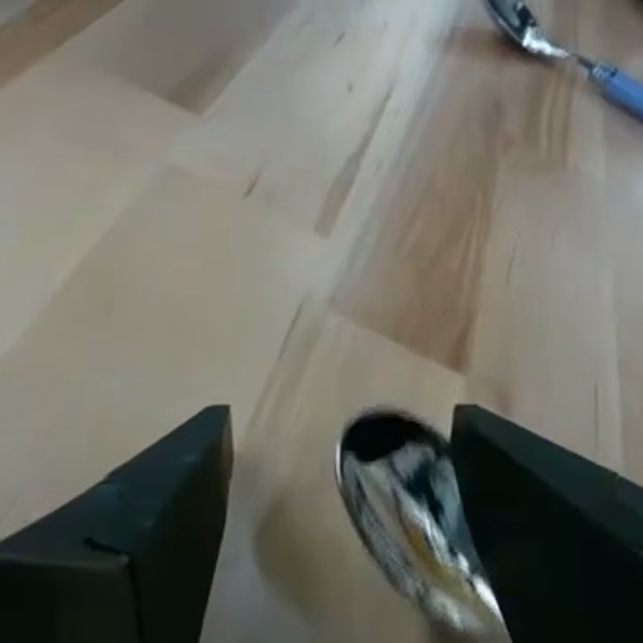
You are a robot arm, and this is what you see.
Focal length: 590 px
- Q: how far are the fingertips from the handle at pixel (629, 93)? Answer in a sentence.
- The handle at pixel (629, 93) lies roughly 24 cm from the fingertips.
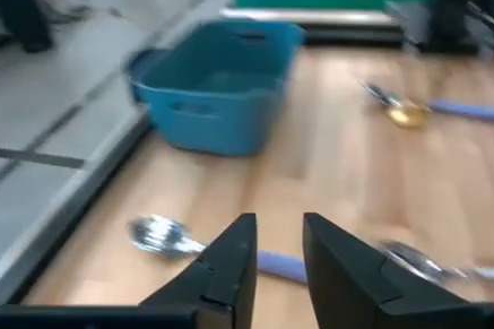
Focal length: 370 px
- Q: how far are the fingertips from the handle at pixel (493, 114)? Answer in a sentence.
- The handle at pixel (493, 114) lies roughly 41 cm from the fingertips.
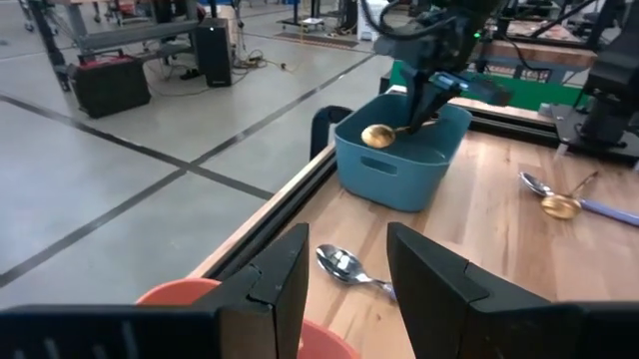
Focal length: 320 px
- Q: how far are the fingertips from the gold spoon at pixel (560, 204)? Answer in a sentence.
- The gold spoon at pixel (560, 204) lies roughly 43 cm from the fingertips.
